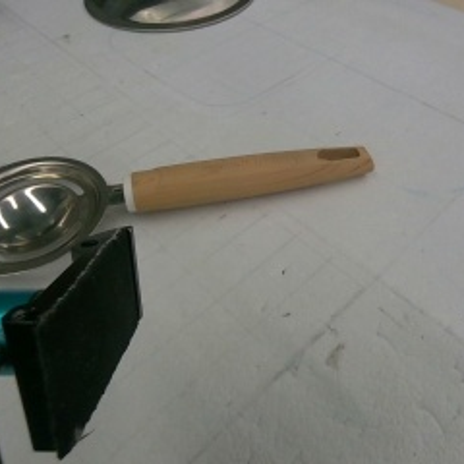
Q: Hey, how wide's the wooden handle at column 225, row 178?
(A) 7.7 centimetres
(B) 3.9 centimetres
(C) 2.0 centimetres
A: (C) 2.0 centimetres
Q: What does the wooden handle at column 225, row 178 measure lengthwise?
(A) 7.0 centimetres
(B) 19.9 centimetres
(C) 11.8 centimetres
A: (C) 11.8 centimetres
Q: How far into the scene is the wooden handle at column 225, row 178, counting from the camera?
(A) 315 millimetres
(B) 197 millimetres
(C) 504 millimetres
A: (B) 197 millimetres
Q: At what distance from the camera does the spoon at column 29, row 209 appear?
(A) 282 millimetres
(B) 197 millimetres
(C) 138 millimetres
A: (B) 197 millimetres
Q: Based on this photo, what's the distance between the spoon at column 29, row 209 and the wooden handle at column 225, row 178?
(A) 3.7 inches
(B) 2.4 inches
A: (A) 3.7 inches
